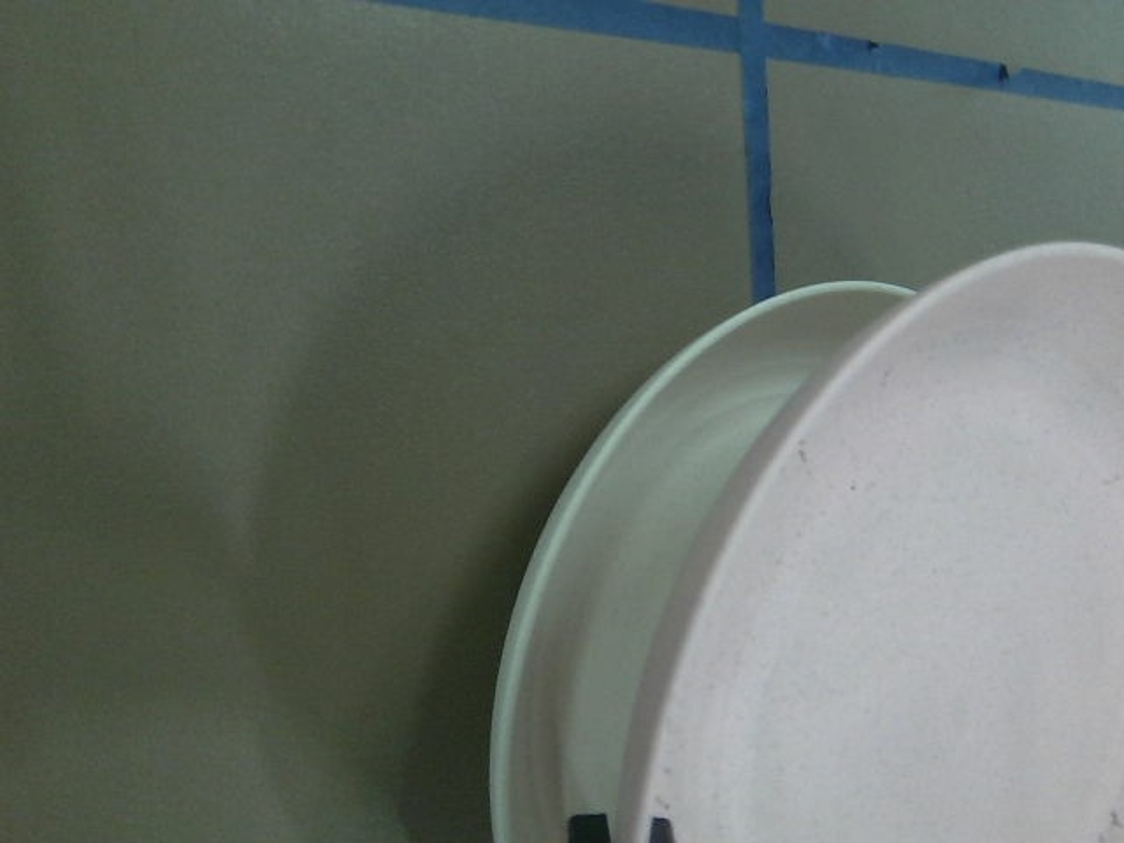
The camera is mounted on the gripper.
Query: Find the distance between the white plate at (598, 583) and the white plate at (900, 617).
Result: 7.0 cm
